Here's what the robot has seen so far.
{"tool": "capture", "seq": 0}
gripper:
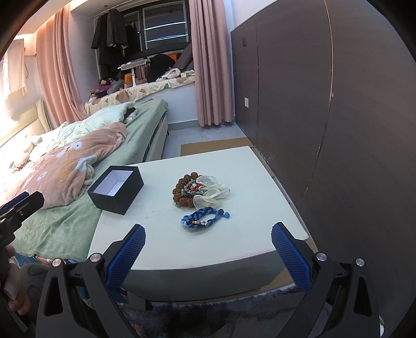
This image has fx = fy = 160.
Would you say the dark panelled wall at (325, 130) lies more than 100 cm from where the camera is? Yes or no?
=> no
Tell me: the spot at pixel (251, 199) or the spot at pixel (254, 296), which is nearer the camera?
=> spot at pixel (251, 199)
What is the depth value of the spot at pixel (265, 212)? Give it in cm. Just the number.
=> 30.7
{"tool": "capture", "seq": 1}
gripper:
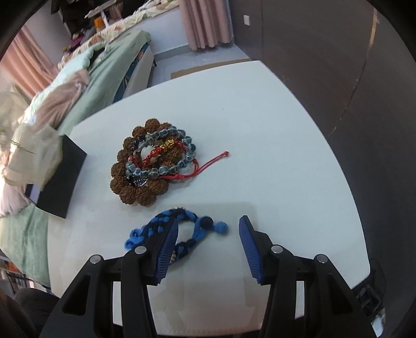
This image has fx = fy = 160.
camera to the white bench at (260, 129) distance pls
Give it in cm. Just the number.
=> 15.9
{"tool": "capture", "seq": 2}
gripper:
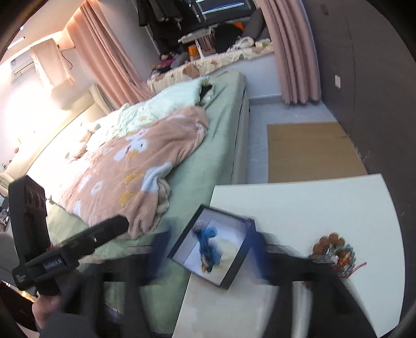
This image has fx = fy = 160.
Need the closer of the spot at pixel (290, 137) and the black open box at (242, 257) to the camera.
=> black open box at (242, 257)
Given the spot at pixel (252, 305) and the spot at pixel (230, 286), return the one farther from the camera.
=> spot at pixel (230, 286)
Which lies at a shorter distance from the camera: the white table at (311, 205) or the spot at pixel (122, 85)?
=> white table at (311, 205)
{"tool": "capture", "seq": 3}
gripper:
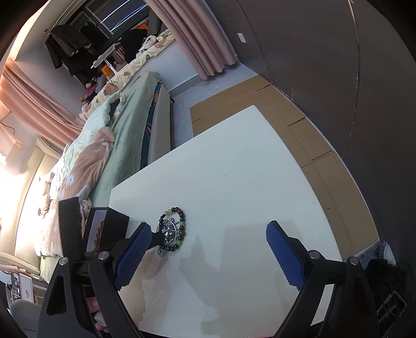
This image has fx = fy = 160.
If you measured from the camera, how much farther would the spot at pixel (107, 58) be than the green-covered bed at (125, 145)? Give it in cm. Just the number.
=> 57.4
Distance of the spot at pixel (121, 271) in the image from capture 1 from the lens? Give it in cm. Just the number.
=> 5.6
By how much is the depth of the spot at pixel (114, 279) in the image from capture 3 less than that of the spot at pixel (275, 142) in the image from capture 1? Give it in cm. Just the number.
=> 9.1
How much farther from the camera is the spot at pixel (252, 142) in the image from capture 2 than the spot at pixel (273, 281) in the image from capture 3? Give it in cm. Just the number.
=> 105.6
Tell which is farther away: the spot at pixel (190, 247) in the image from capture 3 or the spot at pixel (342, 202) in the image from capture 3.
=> spot at pixel (342, 202) in the image from capture 3
